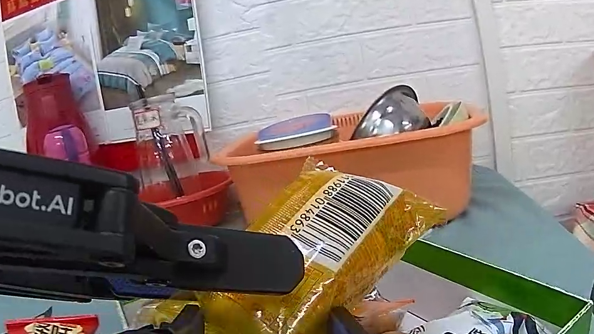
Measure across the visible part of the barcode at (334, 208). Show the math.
Real size: about 2.1 cm
Opposite edges: (316, 193), (365, 233)
Size in the image = sqrt((365 - 316)^2 + (233 - 193)^2) = 63 px
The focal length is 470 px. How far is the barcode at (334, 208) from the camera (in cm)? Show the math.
Depth = focal length * real size / size in the image = 470 * 2.1 / 63 = 15.7 cm
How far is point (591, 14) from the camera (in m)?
0.60
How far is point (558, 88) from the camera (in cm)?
65.0
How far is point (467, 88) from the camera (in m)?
0.68
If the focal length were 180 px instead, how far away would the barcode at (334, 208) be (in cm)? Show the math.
Depth = focal length * real size / size in the image = 180 * 2.1 / 63 = 6.0 cm
